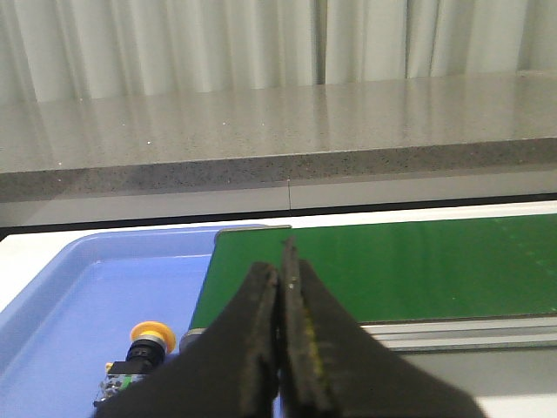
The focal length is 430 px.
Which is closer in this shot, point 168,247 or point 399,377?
point 399,377

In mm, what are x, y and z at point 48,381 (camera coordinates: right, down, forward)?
(-190, 158, 353)

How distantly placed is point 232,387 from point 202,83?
44.25 inches

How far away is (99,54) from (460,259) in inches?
40.86

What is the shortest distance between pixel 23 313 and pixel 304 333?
0.421 meters

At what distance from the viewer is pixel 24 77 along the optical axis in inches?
42.78

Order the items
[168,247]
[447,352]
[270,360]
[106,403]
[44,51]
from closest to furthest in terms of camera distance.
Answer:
[106,403], [270,360], [447,352], [168,247], [44,51]

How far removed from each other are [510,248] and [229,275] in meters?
0.246

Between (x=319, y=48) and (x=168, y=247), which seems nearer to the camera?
(x=168, y=247)

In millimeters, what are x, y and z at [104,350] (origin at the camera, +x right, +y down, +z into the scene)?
(-156, 144, 385)

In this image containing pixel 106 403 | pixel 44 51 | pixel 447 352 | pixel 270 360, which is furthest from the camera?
pixel 44 51

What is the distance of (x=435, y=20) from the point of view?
42.61 inches

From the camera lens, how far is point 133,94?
1137 mm

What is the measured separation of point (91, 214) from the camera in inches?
24.58

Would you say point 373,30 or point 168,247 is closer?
point 168,247

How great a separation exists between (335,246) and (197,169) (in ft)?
0.887

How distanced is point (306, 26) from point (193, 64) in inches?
11.96

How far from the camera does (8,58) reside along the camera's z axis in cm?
106.1

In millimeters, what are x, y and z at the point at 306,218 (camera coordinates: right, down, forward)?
(40, 41, 618)

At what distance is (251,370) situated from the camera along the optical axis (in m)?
0.068

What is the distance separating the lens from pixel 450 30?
3.583 feet

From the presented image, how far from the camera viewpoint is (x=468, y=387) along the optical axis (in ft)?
1.082

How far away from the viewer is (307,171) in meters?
0.600
